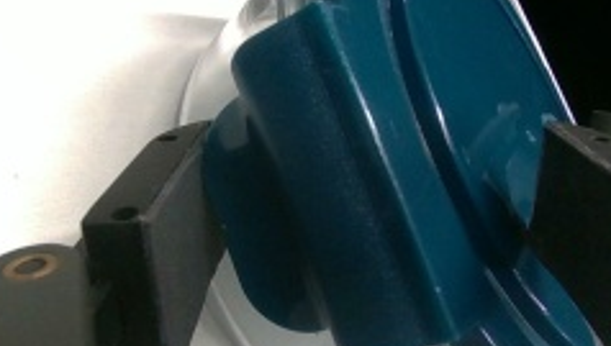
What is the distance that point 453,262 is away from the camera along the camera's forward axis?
0.09 meters

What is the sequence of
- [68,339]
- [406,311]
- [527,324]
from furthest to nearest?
[527,324] > [406,311] > [68,339]

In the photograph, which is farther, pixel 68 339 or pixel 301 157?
pixel 301 157

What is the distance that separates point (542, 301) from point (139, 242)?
7.4 centimetres

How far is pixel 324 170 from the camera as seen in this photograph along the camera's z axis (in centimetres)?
8.3

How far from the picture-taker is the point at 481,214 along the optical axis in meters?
0.10

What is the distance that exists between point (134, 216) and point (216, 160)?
0.03 metres

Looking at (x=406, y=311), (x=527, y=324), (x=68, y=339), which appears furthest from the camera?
(x=527, y=324)

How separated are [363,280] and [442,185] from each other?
0.02m

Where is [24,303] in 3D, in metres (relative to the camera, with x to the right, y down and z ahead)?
(-0.031, 0.015, 0.064)

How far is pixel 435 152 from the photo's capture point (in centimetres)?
9.9

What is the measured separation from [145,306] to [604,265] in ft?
0.22

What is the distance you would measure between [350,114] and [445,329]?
0.03 m

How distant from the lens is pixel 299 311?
0.10 meters

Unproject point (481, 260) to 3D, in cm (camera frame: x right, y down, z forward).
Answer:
(3.0, 1.5, 9.4)

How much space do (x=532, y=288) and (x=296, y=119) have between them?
55 mm

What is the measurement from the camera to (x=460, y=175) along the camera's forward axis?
98 millimetres

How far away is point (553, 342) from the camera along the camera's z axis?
10.3 centimetres

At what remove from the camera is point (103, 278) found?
0.245ft

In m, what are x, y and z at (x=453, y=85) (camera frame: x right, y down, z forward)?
(0.029, -0.017, 0.109)

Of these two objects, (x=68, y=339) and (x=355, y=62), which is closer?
(x=68, y=339)

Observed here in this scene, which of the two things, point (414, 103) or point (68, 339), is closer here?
point (68, 339)

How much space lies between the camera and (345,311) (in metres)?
0.08
